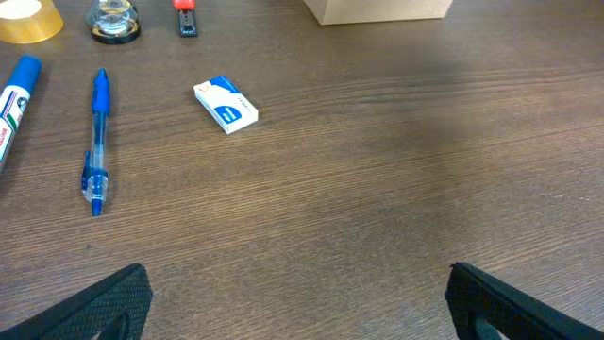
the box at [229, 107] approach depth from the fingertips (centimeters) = 17.9
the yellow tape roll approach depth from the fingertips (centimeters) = 23.7
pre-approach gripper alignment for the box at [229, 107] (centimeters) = 5.9 to the left / 0.8 up
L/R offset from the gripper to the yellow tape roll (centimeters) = 24.5 to the left
